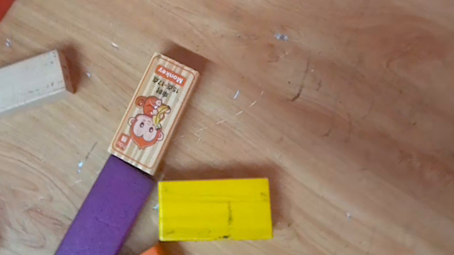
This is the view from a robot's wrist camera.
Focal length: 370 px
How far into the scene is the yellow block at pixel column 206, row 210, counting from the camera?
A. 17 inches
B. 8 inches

B

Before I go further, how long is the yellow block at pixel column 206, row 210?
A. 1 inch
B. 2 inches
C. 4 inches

B

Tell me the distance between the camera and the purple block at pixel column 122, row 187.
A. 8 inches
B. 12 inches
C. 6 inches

A

